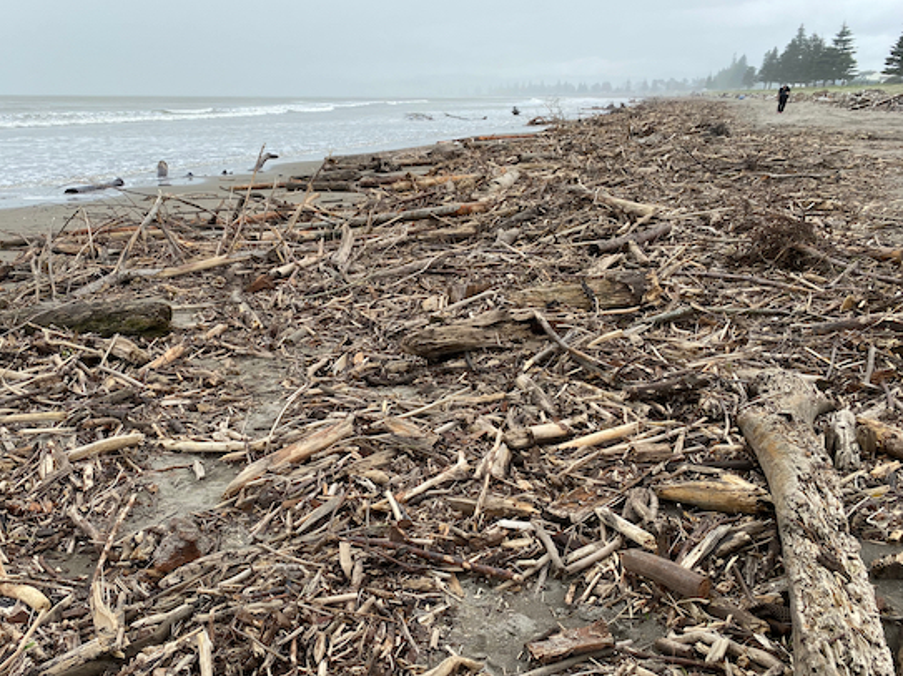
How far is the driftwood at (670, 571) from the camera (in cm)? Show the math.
Edges: (621, 553), (709, 593)
Real size: about 37.4 cm
Size in pixels = sqrt((709 - 621)^2 + (593 - 553)^2) = 97 px
Focal length: about 600 px
Depth = focal length * real size / size in pixels = 600 * 37.4 / 97 = 231.3 cm
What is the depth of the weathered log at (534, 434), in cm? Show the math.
Edges: (503, 441), (571, 429)
Real size: about 37.2 cm
Size in pixels = sqrt((571 - 503)^2 + (441 - 429)^2) = 69 px
Depth = focal length * real size / size in pixels = 600 * 37.2 / 69 = 323.5 cm
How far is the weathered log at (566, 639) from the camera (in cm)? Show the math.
Edges: (529, 653), (611, 633)
Real size: about 29.7 cm
Size in pixels = sqrt((611 - 529)^2 + (653 - 633)^2) = 84 px
Depth = focal length * real size / size in pixels = 600 * 29.7 / 84 = 212.1 cm
